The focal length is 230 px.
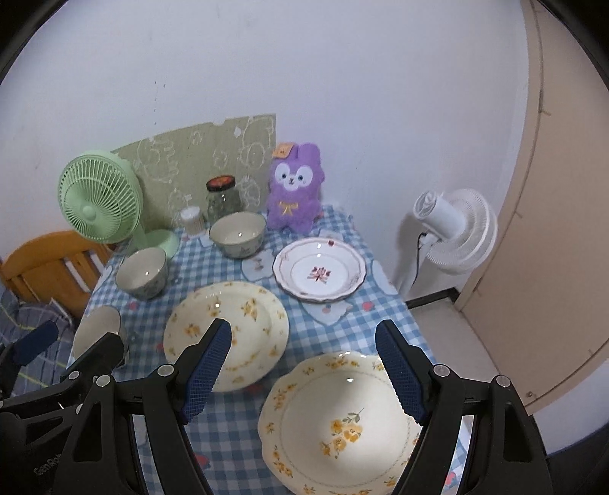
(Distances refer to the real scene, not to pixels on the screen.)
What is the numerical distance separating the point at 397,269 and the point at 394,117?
0.639 meters

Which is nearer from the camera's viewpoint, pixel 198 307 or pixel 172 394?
pixel 172 394

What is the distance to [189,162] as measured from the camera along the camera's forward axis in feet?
1.682

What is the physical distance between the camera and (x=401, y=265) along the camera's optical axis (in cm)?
96.0

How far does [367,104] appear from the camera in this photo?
0.507m

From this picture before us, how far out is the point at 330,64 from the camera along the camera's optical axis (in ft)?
1.373

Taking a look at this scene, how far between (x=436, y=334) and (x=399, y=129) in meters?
1.076

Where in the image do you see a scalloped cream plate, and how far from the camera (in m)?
(343,427), 0.243 m

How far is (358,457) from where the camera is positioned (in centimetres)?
20.8

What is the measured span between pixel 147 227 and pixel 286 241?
1.410ft

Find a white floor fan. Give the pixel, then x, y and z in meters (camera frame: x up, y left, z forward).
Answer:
[455, 232], at (0.086, -0.457, 0.593)

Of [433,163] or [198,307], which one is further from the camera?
[433,163]

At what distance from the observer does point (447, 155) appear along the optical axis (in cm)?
64.8

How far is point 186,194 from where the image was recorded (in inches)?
22.25

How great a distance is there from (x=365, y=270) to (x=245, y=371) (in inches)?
10.89

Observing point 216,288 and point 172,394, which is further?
point 216,288

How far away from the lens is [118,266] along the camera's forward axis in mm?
493

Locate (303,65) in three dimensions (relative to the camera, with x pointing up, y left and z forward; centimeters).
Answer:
(46.5, -0.3, 41.2)

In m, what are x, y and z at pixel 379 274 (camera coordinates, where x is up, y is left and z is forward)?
(-0.027, -0.157, 0.462)
